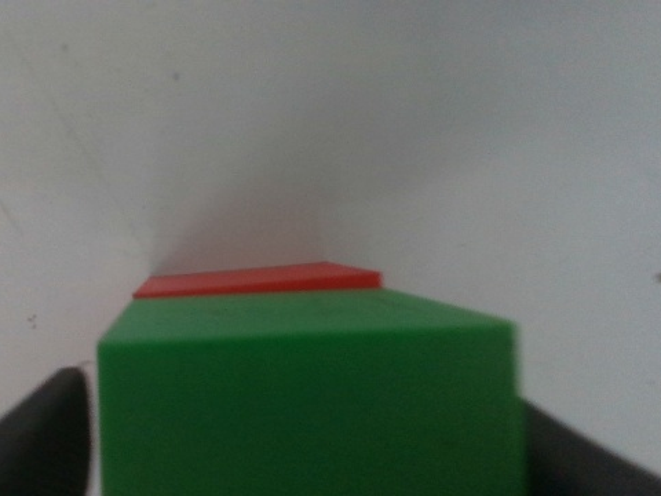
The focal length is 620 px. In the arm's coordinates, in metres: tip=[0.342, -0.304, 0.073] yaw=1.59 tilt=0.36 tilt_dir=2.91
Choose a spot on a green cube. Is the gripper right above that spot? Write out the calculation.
Green cube: pixel (310, 400)
Where the gripper would land: (267, 401)
Gap right in the image ≈ -0.001 m
Gap up in the image ≈ 0.013 m
Image right, in the arm's axes = (cos(yaw), sin(yaw)) = (cos(1.59), sin(1.59)) = (-0.019, 1.000)
Image up, in the arm's axes = (-sin(yaw), cos(yaw)) = (-1.000, -0.019)
Move = gap right × image right + gap up × image up = -0.001 × (-0.019, 1.000) + 0.013 × (-1.000, -0.019) = (-0.013, -0.001) m
Goal = tip + move = (0.342, -0.304) + (-0.013, -0.001) = (0.329, -0.305) m
Length of the move = √((-0.013)² + (-0.001)²) = 0.013 m
Lined up (within 0.02 m)? 0.013 < 0.02, so yes
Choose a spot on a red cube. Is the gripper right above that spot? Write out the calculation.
Red cube: pixel (262, 281)
Where the gripper would land: (267, 401)
Gap right in the image ≈ 0.003 m
Gap up in the image ≈ 0.020 m
Image right, in the arm's axes = (cos(yaw), sin(yaw)) = (cos(1.59), sin(1.59)) = (-0.019, 1.000)
Image up, in the arm's axes = (-sin(yaw), cos(yaw)) = (-1.000, -0.019)
Move = gap right × image right + gap up × image up = 0.003 × (-0.019, 1.000) + 0.020 × (-1.000, -0.019) = (-0.020, 0.003) m
Goal = tip + move = (0.342, -0.304) + (-0.020, 0.003) = (0.322, -0.301) m
Length of the move = √((-0.020)² + 0.003²) = 0.02022 m
Lined up (within 0.02 m)? 0.02022 ≥ 0.02, so no
